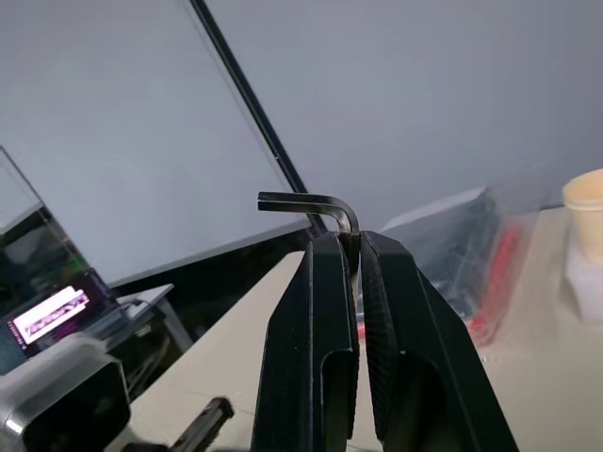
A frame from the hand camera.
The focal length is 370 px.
Judging from the image, how far is the surface at (x=274, y=152) from the surface at (x=116, y=341)?
A) 947 millimetres
B) 498 millimetres
Answer: A
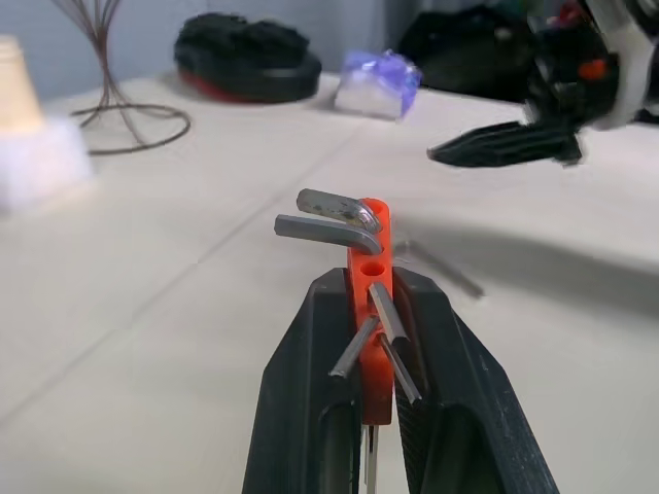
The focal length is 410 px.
Judging from the image, how far is the surface at (x=34, y=172) from the surface at (x=323, y=196)?
A) 480 millimetres
B) 327 millimetres
Answer: B
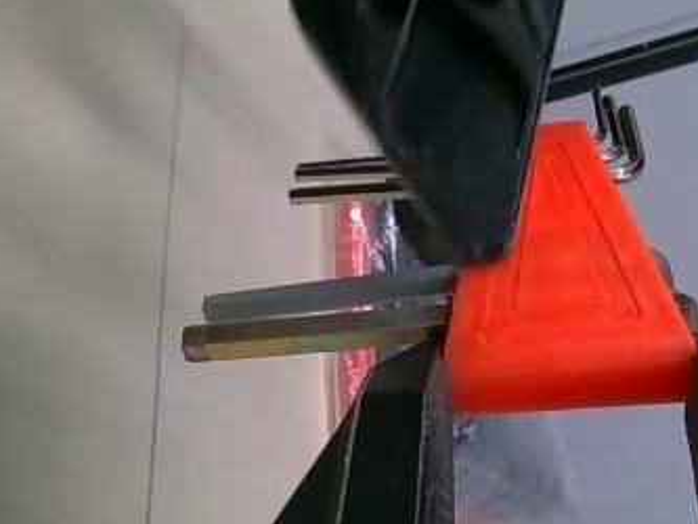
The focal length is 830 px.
Judging from the image, how far is the surface at (x=78, y=321) from the surface at (x=399, y=284)?
A) 324 millimetres
B) 196 millimetres
Answer: B
